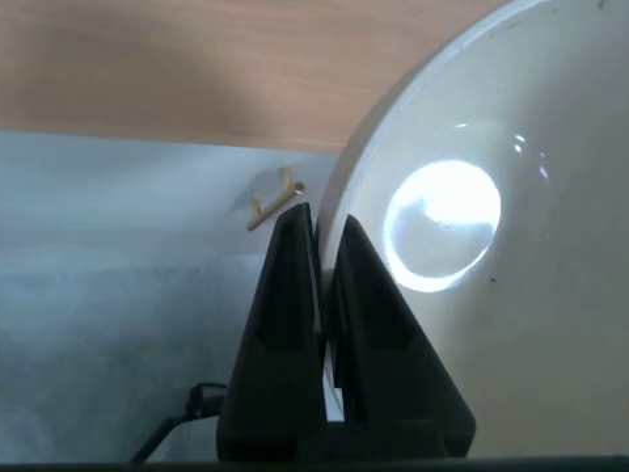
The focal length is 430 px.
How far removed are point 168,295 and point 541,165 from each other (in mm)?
889

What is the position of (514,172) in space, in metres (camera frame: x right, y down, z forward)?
(0.080, -0.026, 0.176)

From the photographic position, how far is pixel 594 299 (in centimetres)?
17.1

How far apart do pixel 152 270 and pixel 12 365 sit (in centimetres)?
32.3

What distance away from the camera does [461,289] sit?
18.4 centimetres

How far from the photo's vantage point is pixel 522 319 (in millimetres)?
180

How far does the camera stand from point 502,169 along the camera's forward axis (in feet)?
0.576

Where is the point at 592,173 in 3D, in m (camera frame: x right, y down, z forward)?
(0.106, -0.024, 0.168)

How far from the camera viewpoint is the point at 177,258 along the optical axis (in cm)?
78.4

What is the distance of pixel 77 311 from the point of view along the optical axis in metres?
0.851

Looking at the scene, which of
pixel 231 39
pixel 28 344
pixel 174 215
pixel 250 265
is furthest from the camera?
pixel 250 265

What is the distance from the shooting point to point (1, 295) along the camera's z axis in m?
0.793

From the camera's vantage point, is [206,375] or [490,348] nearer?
[490,348]

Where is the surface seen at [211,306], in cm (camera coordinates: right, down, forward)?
(-24.3, 16.4, 98.2)

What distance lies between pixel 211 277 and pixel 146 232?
18.57 inches

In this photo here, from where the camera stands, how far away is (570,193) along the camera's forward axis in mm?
174

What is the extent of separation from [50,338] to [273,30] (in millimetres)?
821

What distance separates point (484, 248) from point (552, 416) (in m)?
0.068

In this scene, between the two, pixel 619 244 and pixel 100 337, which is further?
pixel 100 337

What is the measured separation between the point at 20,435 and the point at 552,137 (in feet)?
3.256

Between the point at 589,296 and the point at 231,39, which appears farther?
the point at 231,39

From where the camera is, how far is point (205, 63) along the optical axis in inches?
9.73

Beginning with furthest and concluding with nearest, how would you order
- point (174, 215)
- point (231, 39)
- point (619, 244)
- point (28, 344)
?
1. point (28, 344)
2. point (174, 215)
3. point (231, 39)
4. point (619, 244)
